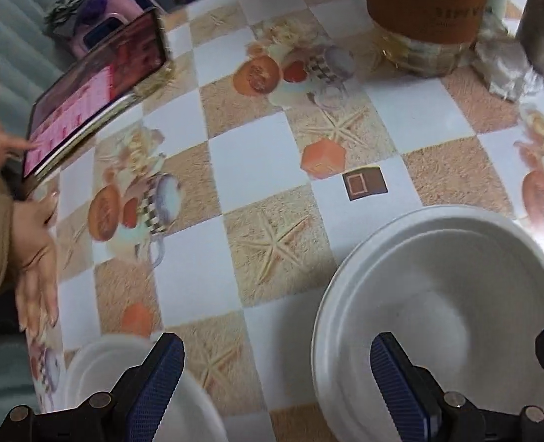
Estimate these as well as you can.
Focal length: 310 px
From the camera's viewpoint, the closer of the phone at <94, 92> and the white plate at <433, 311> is the white plate.
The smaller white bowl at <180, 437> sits 170 mm from the camera.
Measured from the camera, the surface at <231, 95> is 248 mm away.
